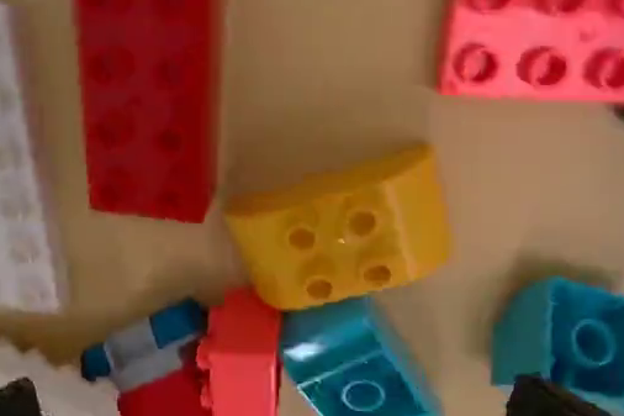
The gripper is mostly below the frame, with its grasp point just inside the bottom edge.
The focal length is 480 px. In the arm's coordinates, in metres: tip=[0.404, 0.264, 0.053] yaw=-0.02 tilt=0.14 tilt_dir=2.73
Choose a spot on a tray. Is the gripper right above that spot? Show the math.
Tray: pixel (326, 27)
Where the gripper would land: (298, 279)
Offset right in the picture ≈ 0.005 m
Offset up in the picture ≈ 0.068 m
Picture right, in the arm's axes = (cos(yaw), sin(yaw)) = (cos(-0.02), sin(-0.02)) = (1.000, -0.020)
Picture up, in the arm's axes = (-sin(yaw), cos(yaw)) = (0.020, 1.000)
Move = offset right * picture right + offset up * picture up = 0.005 * (1.000, -0.020) + 0.068 * (0.020, 1.000) = (0.006, 0.068) m
Target = tip + move = (0.404, 0.264) + (0.006, 0.068) = (0.410, 0.332) m
Distance to move = sqrt(0.006^2 + 0.068^2) = 0.068 m
Lined up (within 0.02 m)? 0.068 >= 0.02, so no
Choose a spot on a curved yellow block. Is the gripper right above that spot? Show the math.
Curved yellow block: pixel (350, 230)
Where the gripper would land: (298, 279)
Offset right in the picture ≈ 0.014 m
Offset up in the picture ≈ 0.016 m
Picture right, in the arm's axes = (cos(yaw), sin(yaw)) = (cos(-0.02), sin(-0.02)) = (1.000, -0.020)
Picture up, in the arm's axes = (-sin(yaw), cos(yaw)) = (0.020, 1.000)
Move = offset right * picture right + offset up * picture up = 0.014 * (1.000, -0.020) + 0.016 * (0.020, 1.000) = (0.014, 0.016) m
Target = tip + move = (0.404, 0.264) + (0.014, 0.016) = (0.418, 0.280) m
Distance to move = sqrt(0.014^2 + 0.016^2) = 0.021 m
Lined up (within 0.02 m)? 0.021 >= 0.02, so no
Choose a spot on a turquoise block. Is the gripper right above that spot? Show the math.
Turquoise block: pixel (344, 327)
Where the gripper would land: (298, 279)
Offset right in the picture ≈ 0.014 m
Offset up in the picture ≈ -0.016 m
Picture right, in the arm's axes = (cos(yaw), sin(yaw)) = (cos(-0.02), sin(-0.02)) = (1.000, -0.020)
Picture up, in the arm's axes = (-sin(yaw), cos(yaw)) = (0.020, 1.000)
Move = offset right * picture right + offset up * picture up = 0.014 * (1.000, -0.020) + (-0.016) * (0.020, 1.000) = (0.014, -0.016) m
Target = tip + move = (0.404, 0.264) + (0.014, -0.016) = (0.418, 0.248) m
Distance to move = sqrt(0.014^2 + (-0.016)^2) = 0.021 m
Lined up (within 0.02 m)? 0.021 >= 0.02, so no
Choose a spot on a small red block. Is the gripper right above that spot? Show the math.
Small red block: pixel (242, 373)
Where the gripper would land: (298, 279)
Offset right in the picture ≈ -0.015 m
Offset up in the picture ≈ -0.027 m
Picture right, in the arm's axes = (cos(yaw), sin(yaw)) = (cos(-0.02), sin(-0.02)) = (1.000, -0.020)
Picture up, in the arm's axes = (-sin(yaw), cos(yaw)) = (0.020, 1.000)
Move = offset right * picture right + offset up * picture up = -0.015 * (1.000, -0.020) + (-0.027) * (0.020, 1.000) = (-0.016, -0.027) m
Target = tip + move = (0.404, 0.264) + (-0.016, -0.027) = (0.388, 0.237) m
Distance to move = sqrt((-0.016)^2 + (-0.027)^2) = 0.031 m
Lined up (within 0.02 m)? 0.031 >= 0.02, so no
